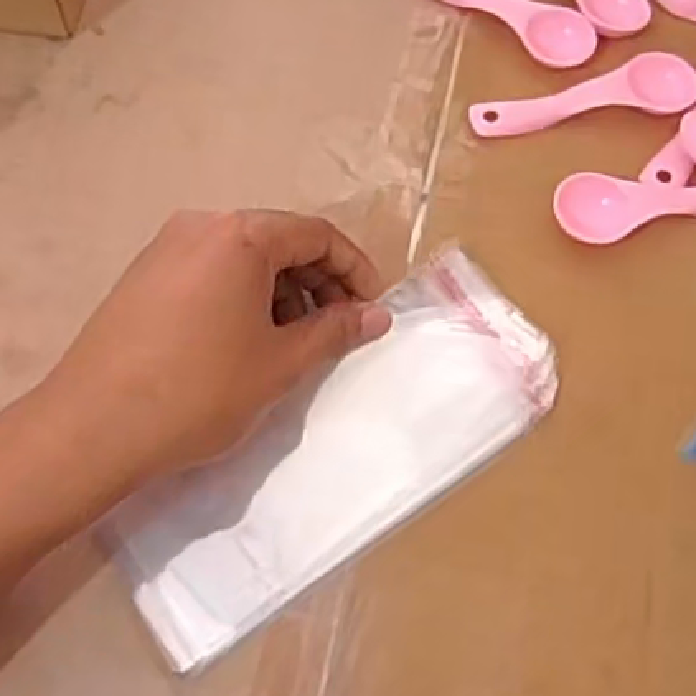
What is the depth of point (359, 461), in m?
0.375
